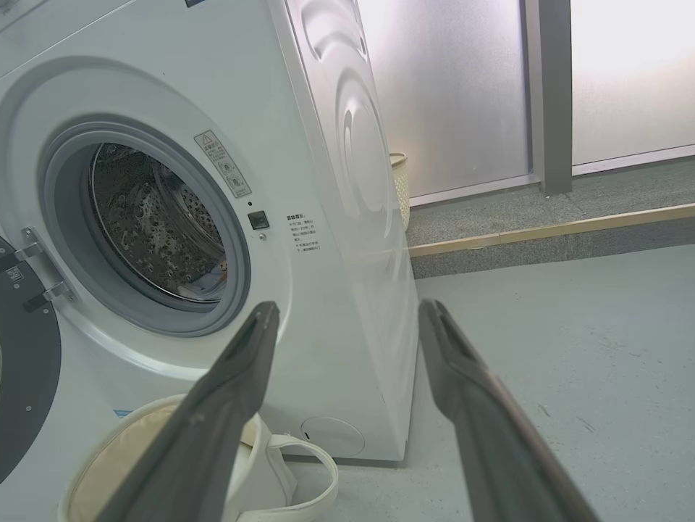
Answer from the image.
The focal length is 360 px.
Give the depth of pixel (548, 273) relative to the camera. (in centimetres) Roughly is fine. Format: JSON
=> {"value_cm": 103}
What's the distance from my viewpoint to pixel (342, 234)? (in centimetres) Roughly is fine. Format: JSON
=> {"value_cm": 45}
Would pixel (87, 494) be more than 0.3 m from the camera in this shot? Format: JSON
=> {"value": true}
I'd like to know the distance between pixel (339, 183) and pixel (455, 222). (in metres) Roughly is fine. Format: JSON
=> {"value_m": 0.85}
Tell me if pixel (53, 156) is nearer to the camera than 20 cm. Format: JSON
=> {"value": false}
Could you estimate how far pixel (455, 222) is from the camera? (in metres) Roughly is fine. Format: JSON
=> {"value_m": 1.22}
